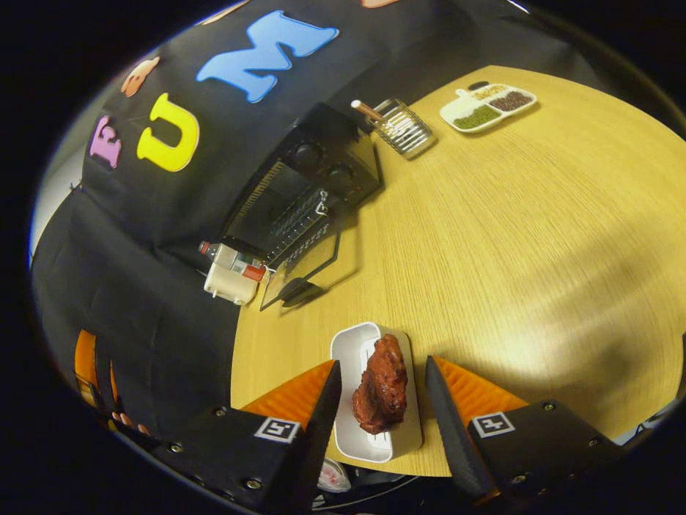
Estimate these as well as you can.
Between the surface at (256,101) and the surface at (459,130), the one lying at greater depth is the surface at (256,101).
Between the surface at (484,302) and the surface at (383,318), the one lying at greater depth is the surface at (383,318).
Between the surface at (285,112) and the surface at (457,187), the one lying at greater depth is the surface at (285,112).
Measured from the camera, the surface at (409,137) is thirty-three centimetres away.
